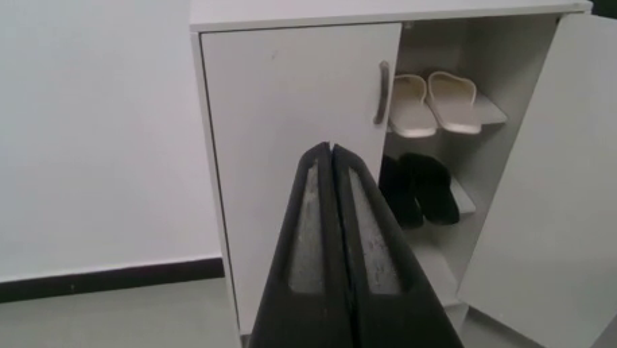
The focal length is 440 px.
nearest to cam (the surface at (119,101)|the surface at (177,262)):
the surface at (119,101)
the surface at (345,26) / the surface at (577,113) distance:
16 inches
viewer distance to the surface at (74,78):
34 inches
